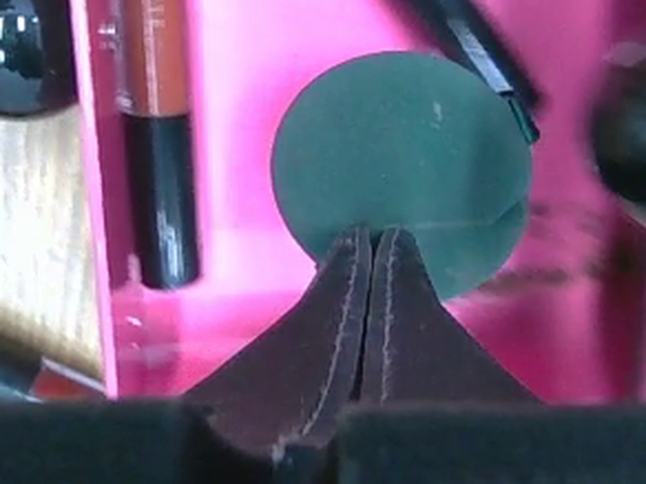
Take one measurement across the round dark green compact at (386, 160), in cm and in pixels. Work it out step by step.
Real span ≈ 4.4 cm
Edge pixels: (280, 128), (526, 203)
Apparent span = √((526 - 280)² + (203 - 128)²) = 257 px
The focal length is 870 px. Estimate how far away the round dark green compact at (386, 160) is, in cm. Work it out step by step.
Depth = focal length · real span / apparent span = 870 · 4.4 / 257 = 14.9 cm
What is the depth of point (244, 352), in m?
0.093
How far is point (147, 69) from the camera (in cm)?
16.3
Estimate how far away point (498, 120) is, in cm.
14.5
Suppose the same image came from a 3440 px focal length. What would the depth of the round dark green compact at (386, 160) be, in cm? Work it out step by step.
Depth = focal length · real span / apparent span = 3440 · 4.4 / 257 = 58.9 cm
